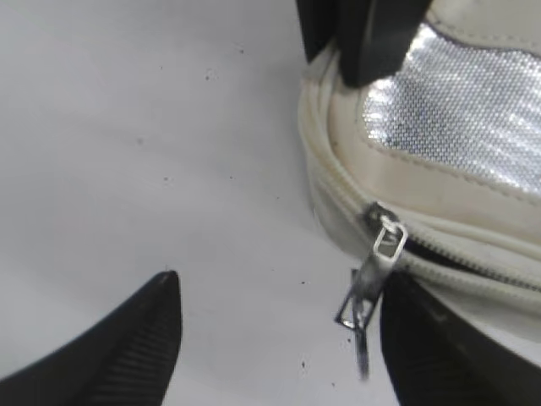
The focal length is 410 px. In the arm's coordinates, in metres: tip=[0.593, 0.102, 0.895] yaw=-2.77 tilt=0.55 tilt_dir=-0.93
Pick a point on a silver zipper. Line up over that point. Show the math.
Silver zipper: pixel (367, 287)
Where the gripper would land: (309, 284)
Error right in the picture ≈ 0.024 m
Error up in the picture ≈ 0.008 m
Picture right, in the arm's axes = (cos(yaw), sin(yaw)) = (cos(-2.77), sin(-2.77)) = (-0.932, -0.363)
Picture up, in the arm's axes = (-sin(yaw), cos(yaw)) = (0.363, -0.932)
Move = error right × picture right + error up × picture up = 0.024 × (-0.932, -0.363) + 0.008 × (0.363, -0.932) = (-0.019, -0.016) m
New position = tip + move = (0.593, 0.102) + (-0.019, -0.016) = (0.574, 0.086) m
Distance to move = √((-0.019)² + (-0.016)²) = 0.025 m
Lined up before the move (within 0.02 m)? 0.025 ≥ 0.02, so no
